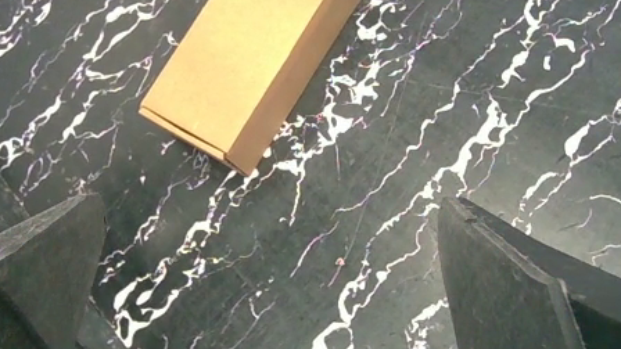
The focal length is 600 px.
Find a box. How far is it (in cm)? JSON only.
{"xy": [254, 47], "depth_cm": 46.7}
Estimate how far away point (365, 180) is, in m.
0.458
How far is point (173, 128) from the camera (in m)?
0.464
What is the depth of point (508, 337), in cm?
10.1
